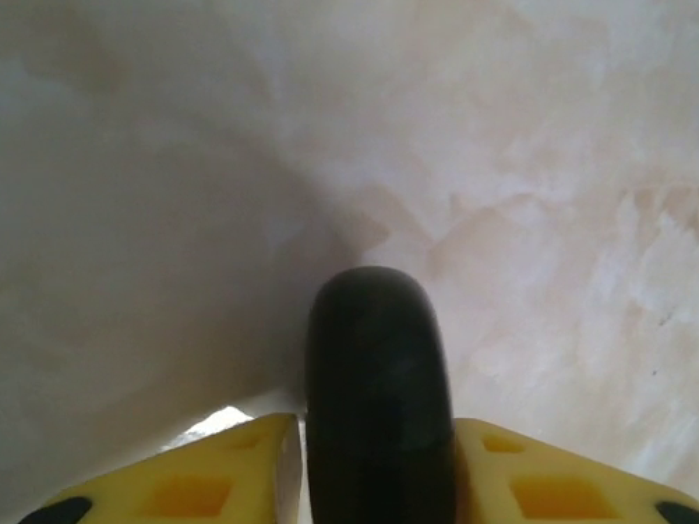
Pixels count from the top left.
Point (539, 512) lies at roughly 6.8 centimeters from the camera.
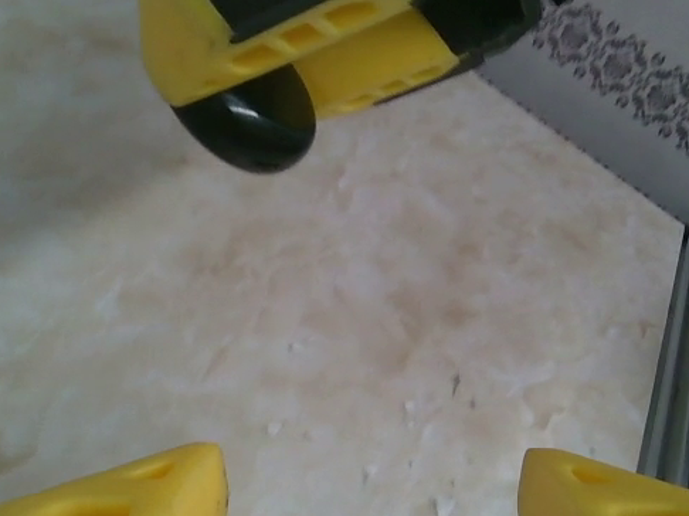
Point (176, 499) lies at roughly 7.1 centimeters from the camera.
